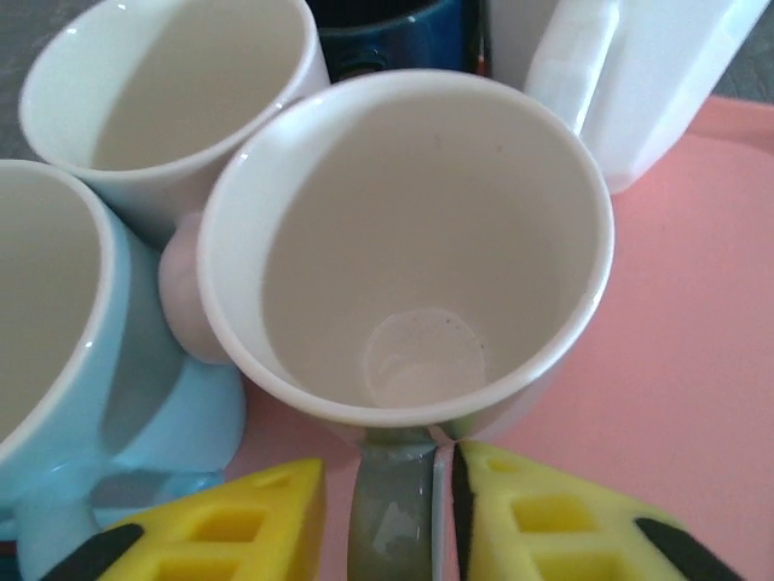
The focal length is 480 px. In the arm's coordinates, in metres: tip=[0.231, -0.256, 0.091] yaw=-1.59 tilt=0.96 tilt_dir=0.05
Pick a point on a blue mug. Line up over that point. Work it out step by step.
Blue mug: at (380, 35)
Spot straight below the gripper: (387, 467)
Gap right in the image ≈ 0.001 m
Gap up in the image ≈ 0.128 m
Image right, in the arm's axes = (cos(yaw), sin(yaw)) = (cos(-1.59), sin(-1.59)) = (-0.019, -1.000)
Image up, in the arm's axes = (-sin(yaw), cos(yaw)) = (1.000, -0.019)
Move = gap right · image right + gap up · image up = 0.001 · (-0.019, -1.000) + 0.128 · (1.000, -0.019) = (0.128, -0.003) m
New position = tip + move = (0.231, -0.256) + (0.128, -0.003) = (0.359, -0.259) m
Length of the move = √(0.128² + (-0.003)²) = 0.128 m
Lined up before moving (within 0.02 m)? 0.128 ≥ 0.02, so no
